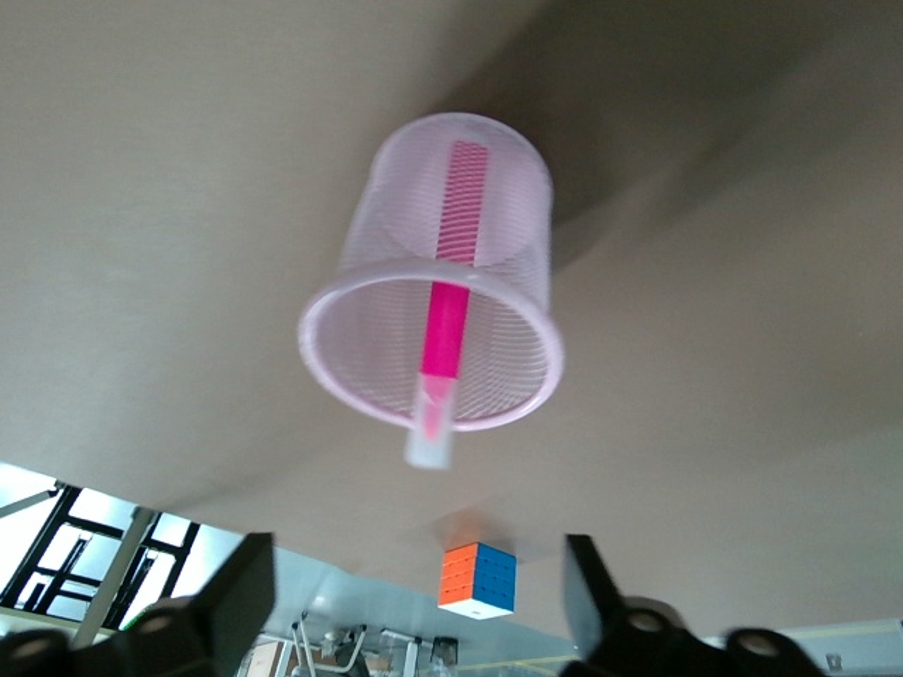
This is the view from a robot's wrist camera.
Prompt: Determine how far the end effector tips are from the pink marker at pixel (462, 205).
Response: 11.0 cm.

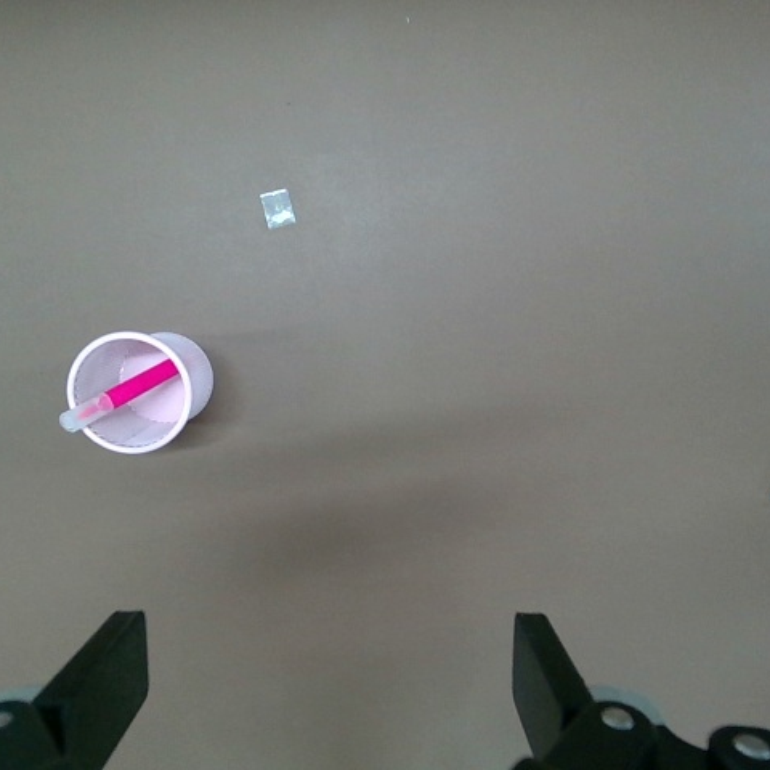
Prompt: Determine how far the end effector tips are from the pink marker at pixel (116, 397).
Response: 34.9 cm.

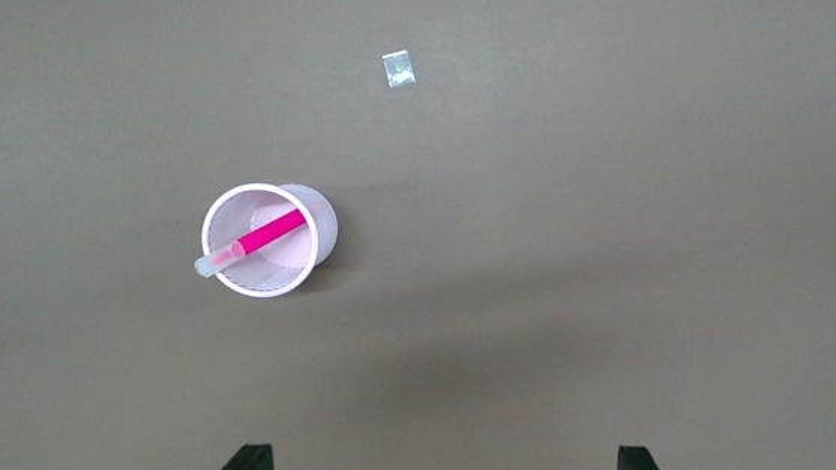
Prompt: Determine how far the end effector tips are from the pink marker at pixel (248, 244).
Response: 35.3 cm.

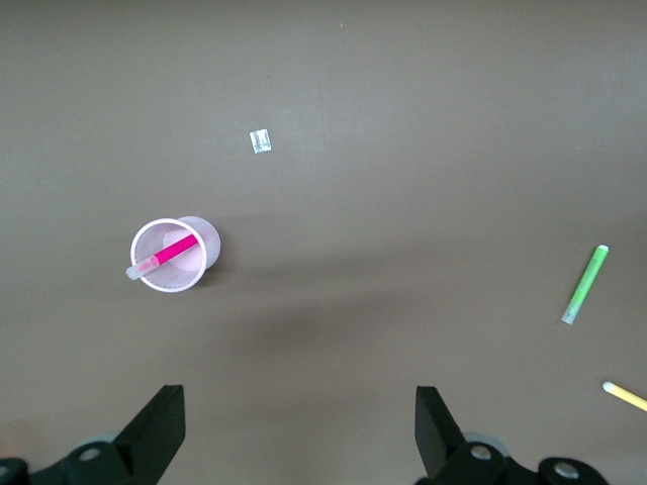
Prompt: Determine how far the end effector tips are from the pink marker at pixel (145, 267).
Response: 36.4 cm.

